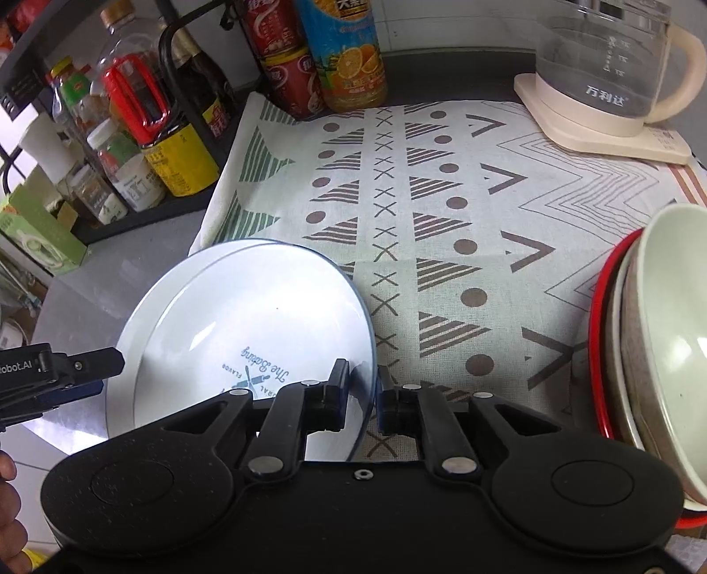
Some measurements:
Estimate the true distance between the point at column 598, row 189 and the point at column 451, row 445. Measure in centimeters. roughly 29.5 cm
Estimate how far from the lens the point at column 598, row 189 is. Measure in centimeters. roughly 23.8 cm
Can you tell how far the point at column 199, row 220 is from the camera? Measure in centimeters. roughly 32.0 cm
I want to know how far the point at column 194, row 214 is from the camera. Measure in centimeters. roughly 32.8 cm
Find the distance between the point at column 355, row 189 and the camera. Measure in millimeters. roughly 284 mm
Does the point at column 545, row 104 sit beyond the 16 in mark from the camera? no
